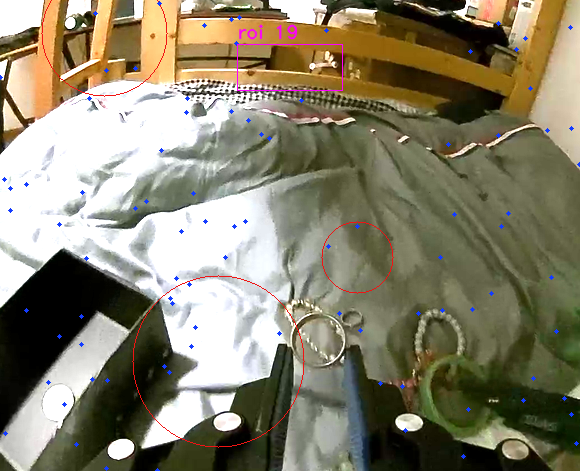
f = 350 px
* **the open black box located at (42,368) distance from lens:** 8.9in
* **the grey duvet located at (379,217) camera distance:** 16.8in
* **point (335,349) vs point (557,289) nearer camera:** Point (335,349)
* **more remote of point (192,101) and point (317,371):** Point (192,101)
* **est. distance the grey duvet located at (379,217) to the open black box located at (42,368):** 16.0in
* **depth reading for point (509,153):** 23.6in
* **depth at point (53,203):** 13.8in
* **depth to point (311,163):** 19.2in
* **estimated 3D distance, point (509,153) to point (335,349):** 23.3in
